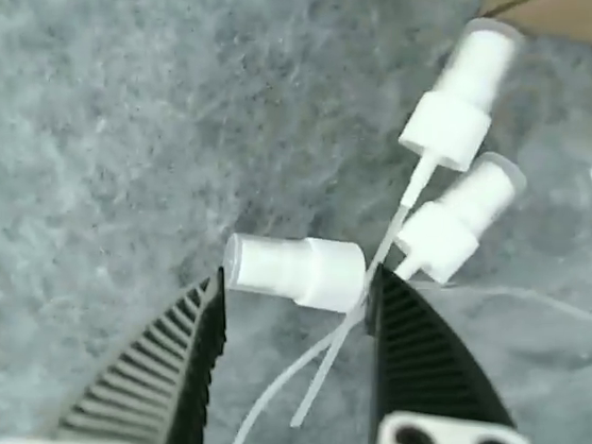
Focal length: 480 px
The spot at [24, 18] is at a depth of 136 millimetres.
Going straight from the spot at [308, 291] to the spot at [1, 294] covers 97 millimetres.
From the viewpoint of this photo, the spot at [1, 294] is 149 millimetres away.
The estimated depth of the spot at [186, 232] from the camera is 149 millimetres.
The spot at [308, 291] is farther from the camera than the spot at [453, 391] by 54 millimetres.
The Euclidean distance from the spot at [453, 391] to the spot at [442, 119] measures 79 millimetres.
